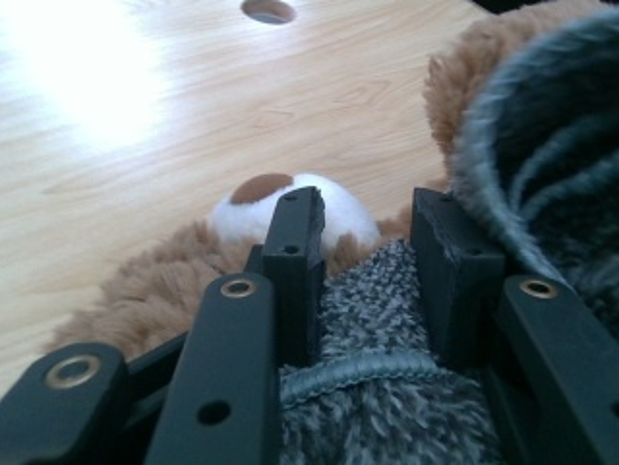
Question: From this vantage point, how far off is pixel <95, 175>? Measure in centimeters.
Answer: Approximately 23.7cm.

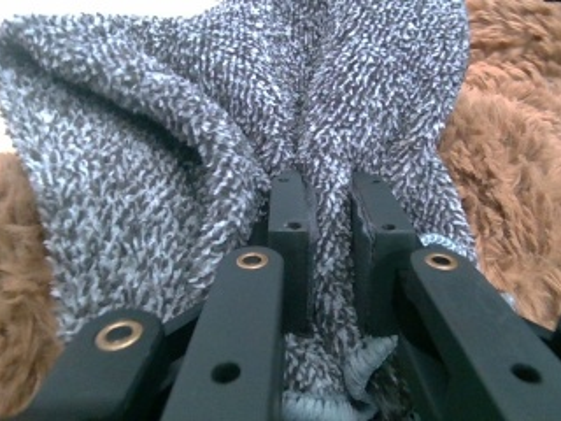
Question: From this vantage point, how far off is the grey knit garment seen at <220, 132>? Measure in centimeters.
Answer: Approximately 10.3cm.

